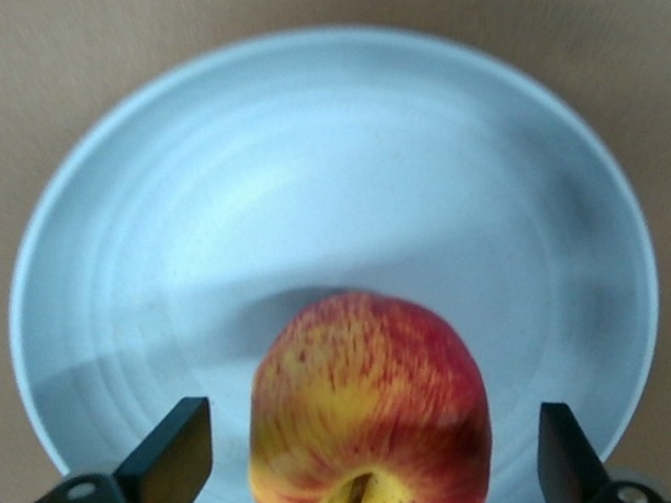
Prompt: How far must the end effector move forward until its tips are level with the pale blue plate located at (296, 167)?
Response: 1.1 cm

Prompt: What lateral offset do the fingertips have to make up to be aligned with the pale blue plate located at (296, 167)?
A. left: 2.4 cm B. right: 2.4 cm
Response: A. left: 2.4 cm

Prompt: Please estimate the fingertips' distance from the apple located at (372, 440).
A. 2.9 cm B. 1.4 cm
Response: A. 2.9 cm

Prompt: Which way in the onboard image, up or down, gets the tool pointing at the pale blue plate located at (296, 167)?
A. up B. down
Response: A. up

